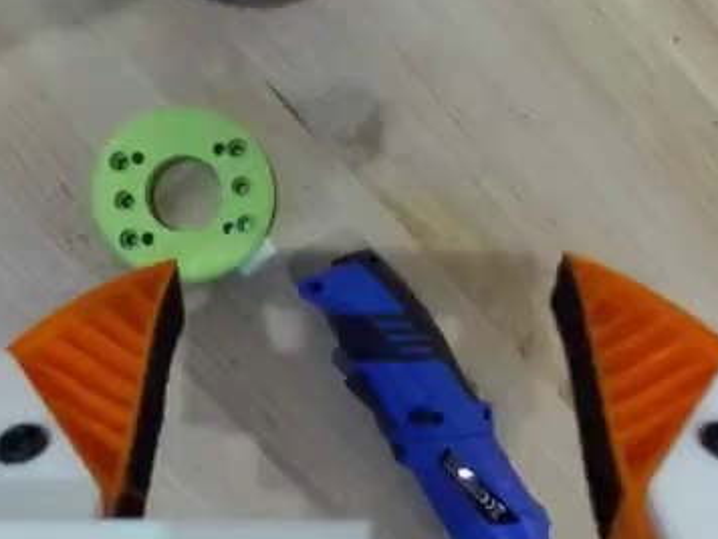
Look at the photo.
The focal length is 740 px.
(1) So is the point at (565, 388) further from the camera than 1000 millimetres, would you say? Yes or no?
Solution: no
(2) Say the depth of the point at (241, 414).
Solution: It's 39.0 centimetres away.
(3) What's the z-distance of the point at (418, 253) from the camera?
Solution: Close to 40.3 centimetres.
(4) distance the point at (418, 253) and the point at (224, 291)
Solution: 10.6 centimetres
